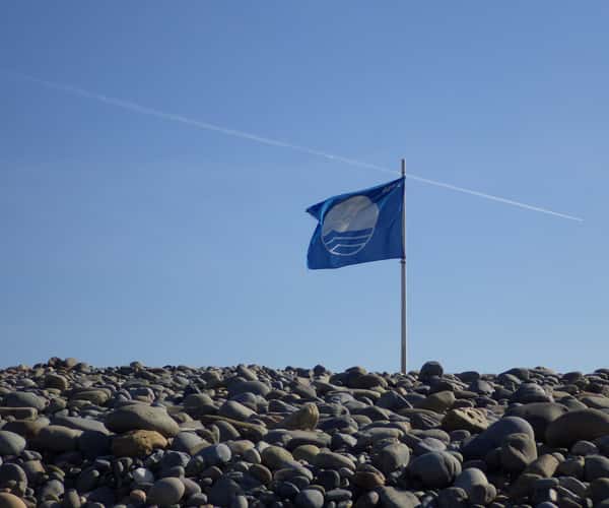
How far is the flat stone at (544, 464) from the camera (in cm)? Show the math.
Endpoints: (528, 466), (558, 466)
Actual size ≈ 21.9 cm
Size in the image = 558 - 528 = 30 px
Focal length ≈ 900 px
Distance from the camera = focal length · actual size / size in the image = 900 · 21.9 / 30 = 657.0 cm
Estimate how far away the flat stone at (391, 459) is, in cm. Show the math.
Endpoints: (372, 458), (410, 458)
Actual size ≈ 28.6 cm
Size in the image = 410 - 372 = 38 px
Distance from the camera = focal length · actual size / size in the image = 900 · 28.6 / 38 = 677.4 cm
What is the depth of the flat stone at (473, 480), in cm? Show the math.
Endpoints: (454, 481), (488, 481)
Actual size ≈ 24.0 cm
Size in the image = 488 - 454 = 34 px
Distance from the camera = focal length · actual size / size in the image = 900 · 24.0 / 34 = 635.3 cm
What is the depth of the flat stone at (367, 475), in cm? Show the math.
Endpoints: (352, 478), (385, 478)
Actual size ≈ 23.7 cm
Size in the image = 385 - 352 = 33 px
Distance from the camera = focal length · actual size / size in the image = 900 · 23.7 / 33 = 646.4 cm
